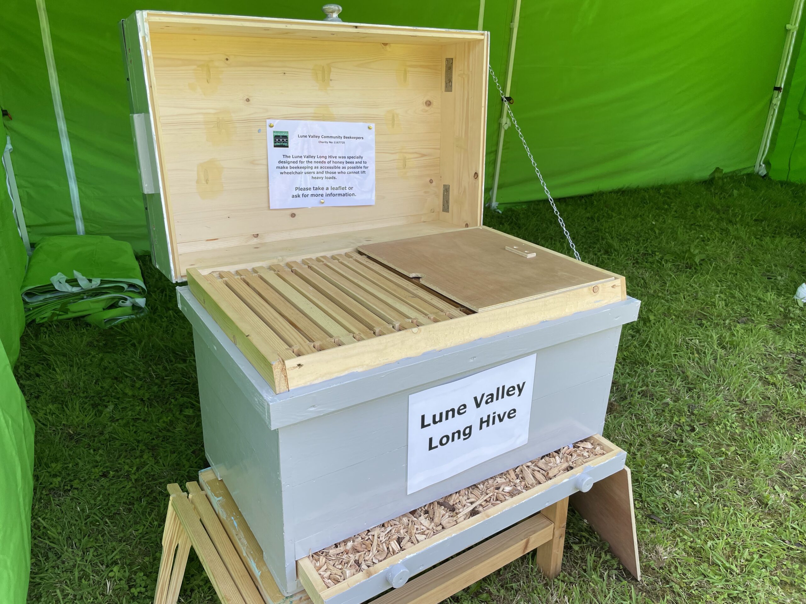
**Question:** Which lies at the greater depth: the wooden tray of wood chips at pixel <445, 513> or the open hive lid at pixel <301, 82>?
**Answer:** The open hive lid.

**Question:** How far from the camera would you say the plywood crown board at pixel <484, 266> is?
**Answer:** 1.82 m.

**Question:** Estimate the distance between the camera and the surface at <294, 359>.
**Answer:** 1.39 m.

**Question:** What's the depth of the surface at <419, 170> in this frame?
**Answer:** 2.20 m.

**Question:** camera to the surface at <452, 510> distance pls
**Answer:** 1.68 m.

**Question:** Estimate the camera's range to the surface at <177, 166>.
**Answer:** 1.83 m.

